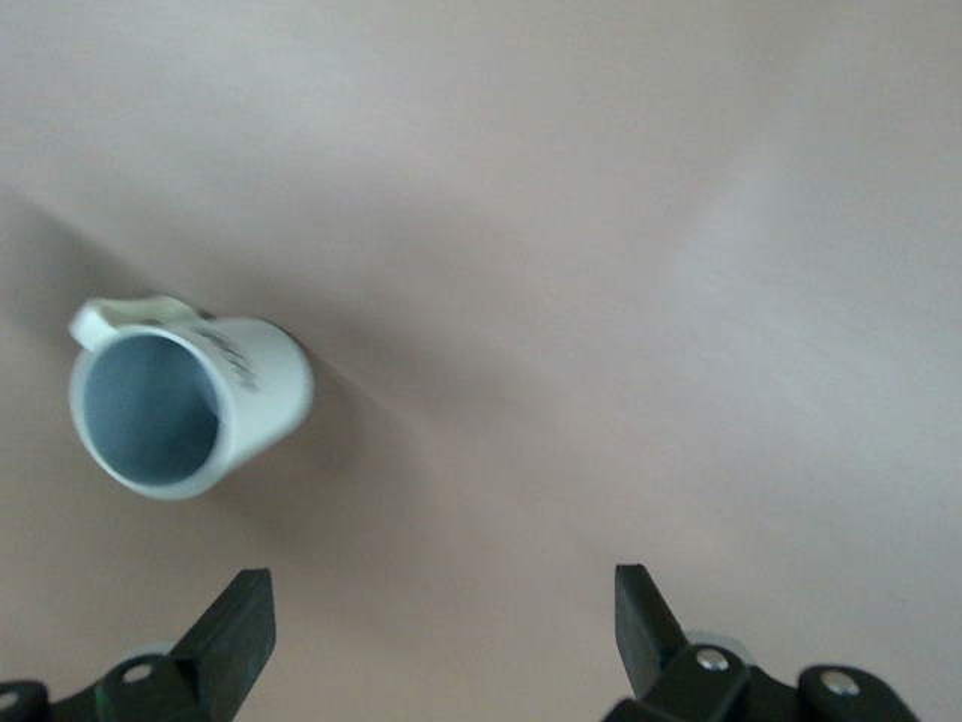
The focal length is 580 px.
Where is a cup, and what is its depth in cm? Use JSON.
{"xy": [182, 394], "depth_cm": 32.8}
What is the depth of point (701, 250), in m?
0.317
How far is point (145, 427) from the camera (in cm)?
30.3
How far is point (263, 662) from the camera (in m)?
0.141
